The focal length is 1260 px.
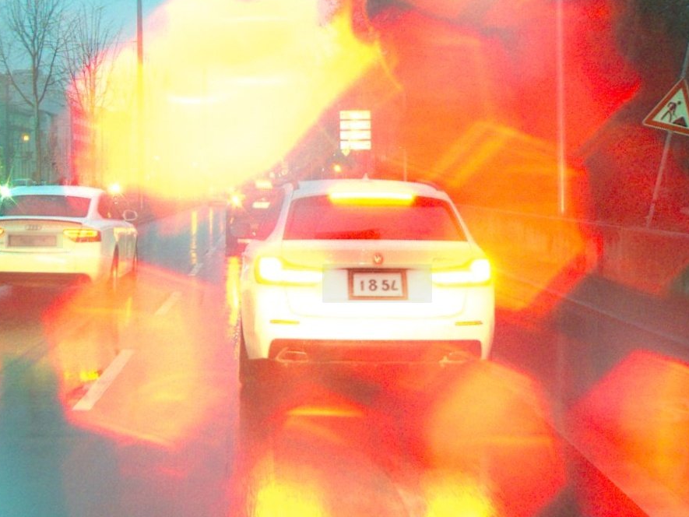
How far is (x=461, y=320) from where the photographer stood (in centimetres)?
825

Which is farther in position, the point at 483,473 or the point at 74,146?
the point at 74,146

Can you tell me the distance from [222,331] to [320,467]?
3.39ft

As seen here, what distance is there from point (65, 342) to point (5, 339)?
69 cm

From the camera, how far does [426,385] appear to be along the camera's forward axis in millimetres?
8196

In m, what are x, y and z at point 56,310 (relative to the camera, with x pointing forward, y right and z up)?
(14.49, -3.34, -0.57)

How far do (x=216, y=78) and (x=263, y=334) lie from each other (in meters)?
65.8

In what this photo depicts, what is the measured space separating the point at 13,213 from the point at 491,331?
7.86 metres

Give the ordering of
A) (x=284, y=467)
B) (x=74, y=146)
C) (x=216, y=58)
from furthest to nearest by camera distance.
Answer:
1. (x=216, y=58)
2. (x=74, y=146)
3. (x=284, y=467)

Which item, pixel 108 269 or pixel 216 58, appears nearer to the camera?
pixel 108 269

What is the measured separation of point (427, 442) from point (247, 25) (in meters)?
66.2

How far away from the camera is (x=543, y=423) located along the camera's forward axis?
8.20m

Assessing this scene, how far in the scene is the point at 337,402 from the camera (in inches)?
320

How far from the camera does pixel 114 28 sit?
41.0 m

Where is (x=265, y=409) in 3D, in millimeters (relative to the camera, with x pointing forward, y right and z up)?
(8059, -503, -911)

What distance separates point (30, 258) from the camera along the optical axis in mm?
14394

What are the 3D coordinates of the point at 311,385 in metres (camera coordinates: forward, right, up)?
(8.08, -0.21, -0.77)

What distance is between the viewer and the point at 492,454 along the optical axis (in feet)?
27.0

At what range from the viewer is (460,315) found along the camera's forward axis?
8263mm

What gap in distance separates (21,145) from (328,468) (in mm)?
7809

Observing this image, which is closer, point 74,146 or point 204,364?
point 204,364

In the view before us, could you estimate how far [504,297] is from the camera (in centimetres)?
832

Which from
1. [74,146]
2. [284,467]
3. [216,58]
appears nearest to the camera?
[284,467]
